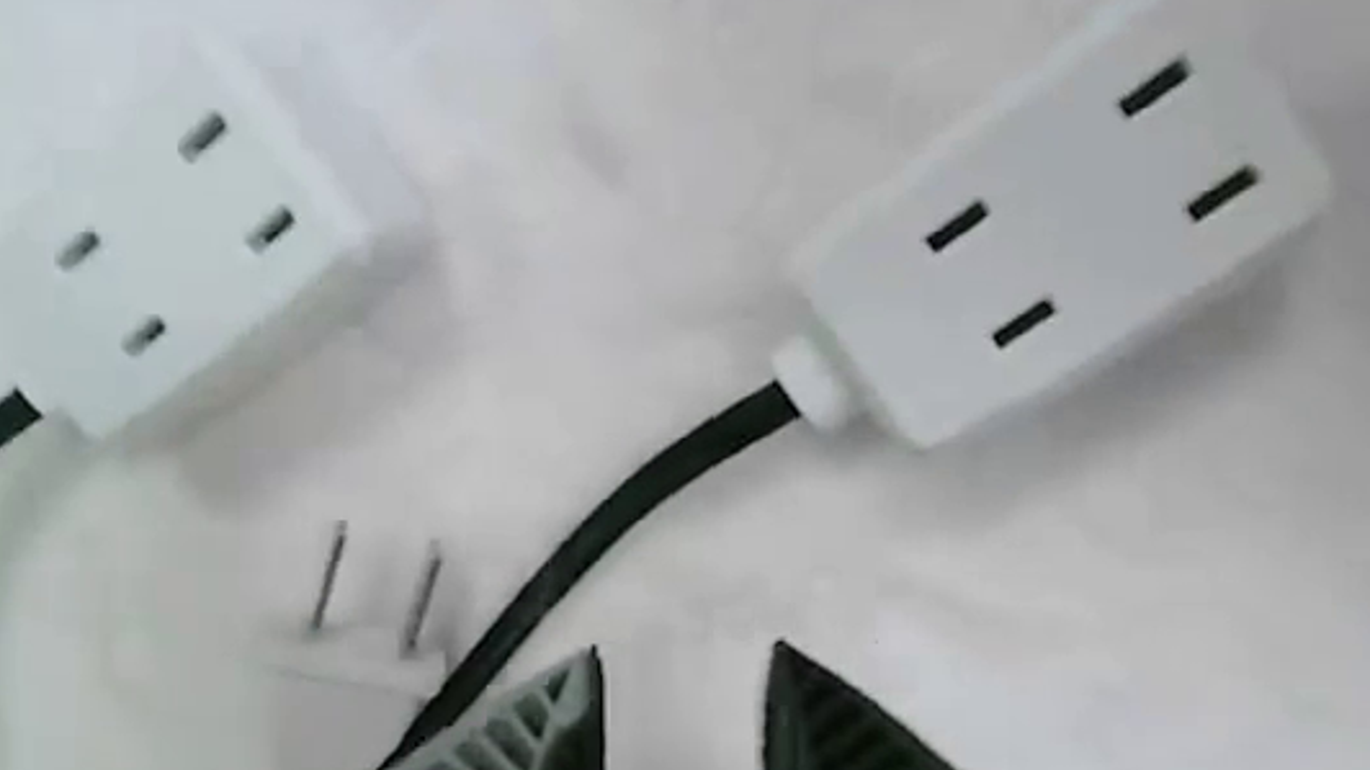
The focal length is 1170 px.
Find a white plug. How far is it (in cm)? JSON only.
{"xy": [1144, 171], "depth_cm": 11.5}
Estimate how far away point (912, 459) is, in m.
0.135
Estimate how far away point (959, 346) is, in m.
0.121
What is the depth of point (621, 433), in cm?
14.0
